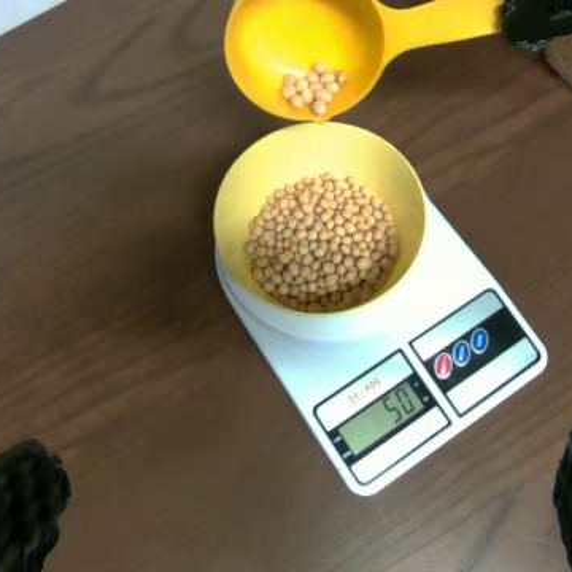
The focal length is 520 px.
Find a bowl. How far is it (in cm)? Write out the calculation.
Pixel: (310, 150)
Edges: (215, 231), (425, 231)
Size in the image = 425 - 215 = 210 px
True size ≈ 11.8 cm
Distance from the camera = focal length * true size / size in the image = 520 * 11.8 / 210 = 29.2 cm
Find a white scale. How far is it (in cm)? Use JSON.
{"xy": [391, 390], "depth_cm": 32.0}
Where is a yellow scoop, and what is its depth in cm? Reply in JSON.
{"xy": [288, 34], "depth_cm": 21.7}
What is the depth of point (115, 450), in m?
0.331
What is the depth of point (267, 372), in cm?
34.5
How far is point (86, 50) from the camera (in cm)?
44.1
